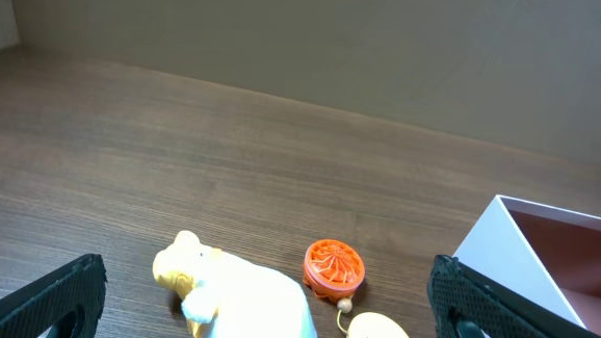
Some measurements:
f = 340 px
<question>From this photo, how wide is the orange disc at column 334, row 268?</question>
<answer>Approximately 0.051 meters.</answer>
